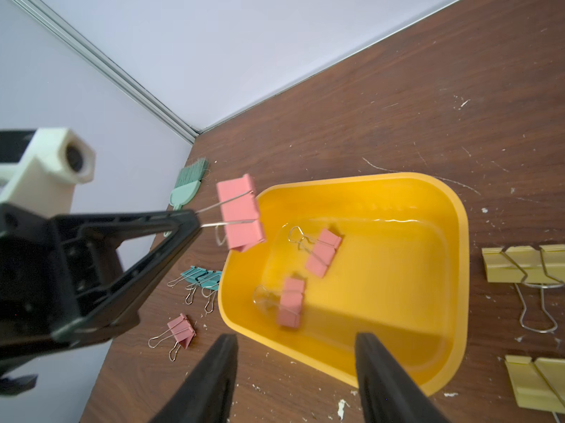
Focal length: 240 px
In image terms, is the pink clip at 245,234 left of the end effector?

yes

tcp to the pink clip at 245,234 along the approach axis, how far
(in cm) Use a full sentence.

Counting only the direction the gripper points, the pink clip at 245,234 is ahead of the jaw tips by 9.4 centimeters.

